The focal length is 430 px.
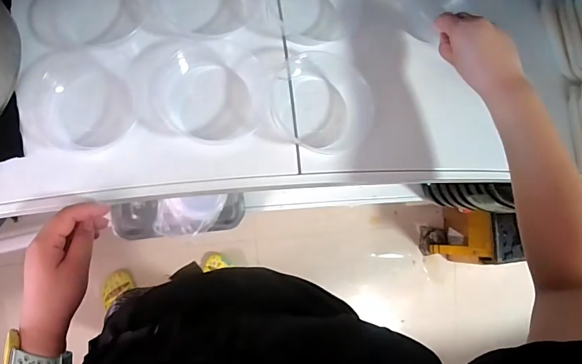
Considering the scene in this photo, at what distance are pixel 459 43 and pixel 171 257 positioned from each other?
1.15 m

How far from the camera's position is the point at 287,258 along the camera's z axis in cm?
144.0

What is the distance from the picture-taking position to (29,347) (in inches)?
12.13

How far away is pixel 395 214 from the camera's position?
156.0cm

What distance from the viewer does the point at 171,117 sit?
43.7 cm

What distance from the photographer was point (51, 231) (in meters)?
0.34

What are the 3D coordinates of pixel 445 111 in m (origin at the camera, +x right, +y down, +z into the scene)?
(0.202, -0.097, 0.527)

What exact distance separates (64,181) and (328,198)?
25.64 inches

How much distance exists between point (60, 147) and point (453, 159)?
0.47 meters

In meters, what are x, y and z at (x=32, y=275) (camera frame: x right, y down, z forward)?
(-0.233, 0.078, 0.326)

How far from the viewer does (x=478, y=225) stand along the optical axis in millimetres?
1201

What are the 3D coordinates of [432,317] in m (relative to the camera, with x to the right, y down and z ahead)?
(0.570, 0.506, 1.546)

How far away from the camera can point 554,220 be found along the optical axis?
0.34m

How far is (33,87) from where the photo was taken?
40.4cm

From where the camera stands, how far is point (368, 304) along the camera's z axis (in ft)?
4.91
